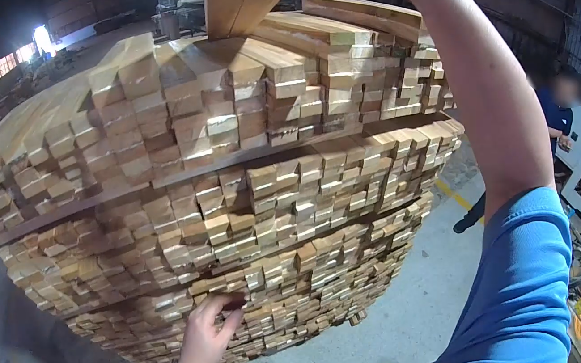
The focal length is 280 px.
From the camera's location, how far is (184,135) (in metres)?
0.399

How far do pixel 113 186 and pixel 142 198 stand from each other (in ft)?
0.222

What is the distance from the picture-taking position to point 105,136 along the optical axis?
33.2 cm

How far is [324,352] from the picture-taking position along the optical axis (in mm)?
1391

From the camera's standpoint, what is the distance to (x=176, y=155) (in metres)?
0.414

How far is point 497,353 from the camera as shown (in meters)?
0.135

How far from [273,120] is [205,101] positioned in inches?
4.59

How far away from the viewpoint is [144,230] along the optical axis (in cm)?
50.2

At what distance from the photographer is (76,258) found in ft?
1.442

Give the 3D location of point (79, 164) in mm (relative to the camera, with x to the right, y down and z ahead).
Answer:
(-330, -38, 342)

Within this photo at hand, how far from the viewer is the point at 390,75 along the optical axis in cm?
53.1

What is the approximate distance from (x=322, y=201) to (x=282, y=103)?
0.286 m

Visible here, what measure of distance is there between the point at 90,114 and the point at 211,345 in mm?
381

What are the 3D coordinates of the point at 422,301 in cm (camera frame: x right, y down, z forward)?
(95.0, 80.8, 164.3)

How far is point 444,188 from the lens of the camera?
2562 millimetres

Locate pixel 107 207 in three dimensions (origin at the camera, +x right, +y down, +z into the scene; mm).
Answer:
(-352, 42, 446)

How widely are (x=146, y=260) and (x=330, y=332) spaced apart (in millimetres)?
1356

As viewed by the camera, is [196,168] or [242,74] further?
[196,168]

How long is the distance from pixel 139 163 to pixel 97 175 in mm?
77
